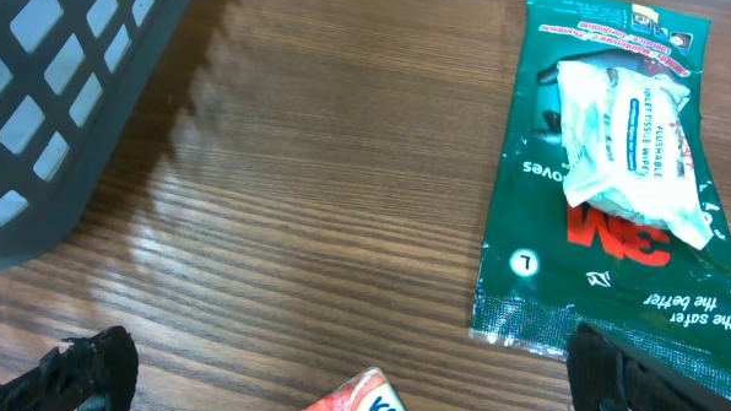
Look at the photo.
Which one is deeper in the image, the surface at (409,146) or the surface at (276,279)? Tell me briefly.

Looks like the surface at (409,146).

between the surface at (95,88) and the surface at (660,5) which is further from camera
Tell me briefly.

The surface at (660,5), I'd say.

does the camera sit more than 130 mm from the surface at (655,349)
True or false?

true

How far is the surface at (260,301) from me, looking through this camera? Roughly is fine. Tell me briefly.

Approximately 205 mm.

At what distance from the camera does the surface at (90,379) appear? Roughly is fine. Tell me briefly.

Roughly 72 mm.

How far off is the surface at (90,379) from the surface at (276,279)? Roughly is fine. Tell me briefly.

roughly 139 mm

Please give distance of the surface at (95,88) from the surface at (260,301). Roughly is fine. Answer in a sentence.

They're about 134 mm apart.

